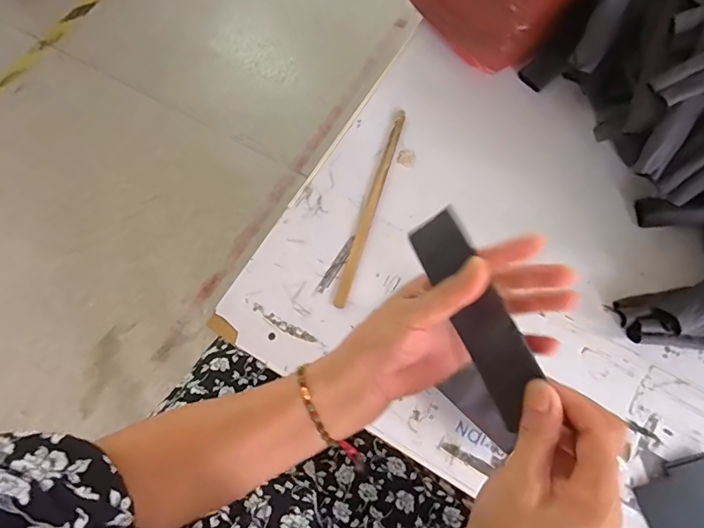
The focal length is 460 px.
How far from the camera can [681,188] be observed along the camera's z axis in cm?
46.4

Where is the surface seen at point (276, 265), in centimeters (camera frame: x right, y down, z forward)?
(-8.7, 0.2, 52.5)

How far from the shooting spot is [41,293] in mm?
1480

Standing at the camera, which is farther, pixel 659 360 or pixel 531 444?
pixel 659 360

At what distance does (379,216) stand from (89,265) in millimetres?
1210

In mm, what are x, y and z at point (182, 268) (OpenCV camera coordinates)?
(-490, 12, 1323)

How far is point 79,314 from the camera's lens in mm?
1386

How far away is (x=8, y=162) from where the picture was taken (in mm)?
1658

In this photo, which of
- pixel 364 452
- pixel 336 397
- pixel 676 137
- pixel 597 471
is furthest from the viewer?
pixel 364 452

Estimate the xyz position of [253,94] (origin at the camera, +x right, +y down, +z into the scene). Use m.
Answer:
(-0.357, -0.616, 1.662)

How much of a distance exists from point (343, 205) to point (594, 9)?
349mm

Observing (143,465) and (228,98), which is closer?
(143,465)

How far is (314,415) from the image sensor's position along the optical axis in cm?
32.4

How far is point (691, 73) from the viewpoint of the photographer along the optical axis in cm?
42.1

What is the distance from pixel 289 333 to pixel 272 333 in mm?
18

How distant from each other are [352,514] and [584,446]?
483 millimetres

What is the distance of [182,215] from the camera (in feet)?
4.50

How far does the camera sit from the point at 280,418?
323 mm

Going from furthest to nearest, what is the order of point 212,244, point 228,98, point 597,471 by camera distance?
point 228,98, point 212,244, point 597,471

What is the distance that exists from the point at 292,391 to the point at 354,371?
0.05 m

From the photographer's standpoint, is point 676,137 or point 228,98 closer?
point 676,137

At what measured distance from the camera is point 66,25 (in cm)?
177.3

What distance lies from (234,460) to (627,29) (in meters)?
0.60
